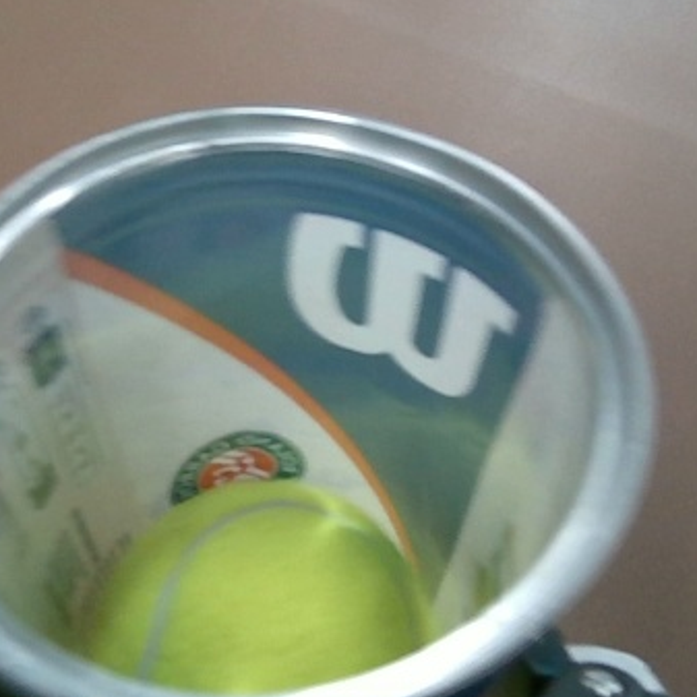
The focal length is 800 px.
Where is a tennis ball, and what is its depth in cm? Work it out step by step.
Pixel: (263, 586)
Opposite edges: (99, 603), (412, 571)
Span in the image = sqrt((412 - 99)**2 + (603 - 571)**2) = 315 px
Actual span ~ 6.9 cm
Depth = focal length * actual span / span in the image = 800 * 6.9 / 315 = 17.5 cm
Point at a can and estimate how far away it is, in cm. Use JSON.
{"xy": [218, 296], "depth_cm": 16.2}
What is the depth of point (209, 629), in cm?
16.3
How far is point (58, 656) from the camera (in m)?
0.098
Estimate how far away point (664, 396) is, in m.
0.335
